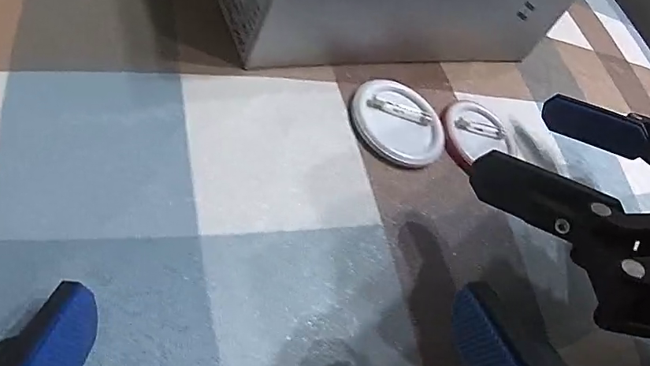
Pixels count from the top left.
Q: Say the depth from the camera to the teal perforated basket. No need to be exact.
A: No teal perforated basket visible.
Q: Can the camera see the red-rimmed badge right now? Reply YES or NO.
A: YES.
